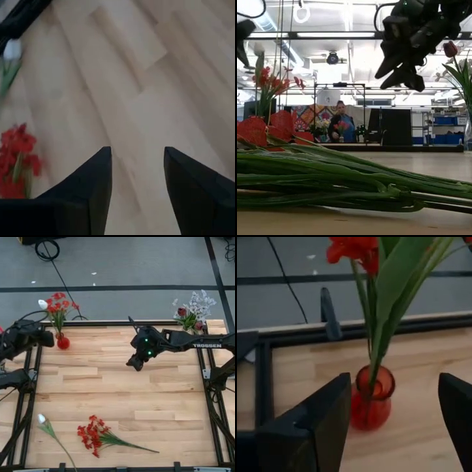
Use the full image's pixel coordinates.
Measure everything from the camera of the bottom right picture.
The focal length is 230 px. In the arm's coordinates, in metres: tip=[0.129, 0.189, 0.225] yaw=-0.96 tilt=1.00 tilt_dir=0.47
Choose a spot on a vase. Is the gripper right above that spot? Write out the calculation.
Vase: at (373, 401)
Spot straight below the gripper: (344, 466)
Offset right in the image ≈ 0.020 m
Offset up in the image ≈ 0.055 m
Image right, in the arm's axes = (cos(yaw), sin(yaw)) = (cos(-0.96), sin(-0.96)) = (0.574, -0.819)
Image up, in the arm's axes = (-sin(yaw), cos(yaw)) = (0.819, 0.574)
Move = offset right × image right + offset up × image up = 0.020 × (0.574, -0.819) + 0.055 × (0.819, 0.574) = (0.057, 0.015) m
New position = tip + move = (0.129, 0.189) + (0.057, 0.015) = (0.186, 0.204) m
Length of the move = √(0.057² + 0.015²) = 0.059 m
Lined up (within 0.02 m)? 0.059 ≥ 0.02, so no
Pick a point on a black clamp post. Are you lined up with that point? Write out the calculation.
Black clamp post: at (329, 313)
Spot straight below the gripper: (344, 466)
Offset right in the image ≈ -0.045 m
Offset up in the image ≈ 0.210 m
Image right, in the arm's axes = (cos(yaw), sin(yaw)) = (cos(-0.96), sin(-0.96)) = (0.574, -0.819)
Image up, in the arm's axes = (-sin(yaw), cos(yaw)) = (0.819, 0.574)
Move = offset right × image right + offset up × image up = -0.045 × (0.574, -0.819) + 0.210 × (0.819, 0.574) = (0.146, 0.157) m
New position = tip + move = (0.129, 0.189) + (0.146, 0.157) = (0.275, 0.346) m
Length of the move = √(0.146² + 0.157²) = 0.214 m
Lined up (within 0.02 m)? 0.214 ≥ 0.02, so no
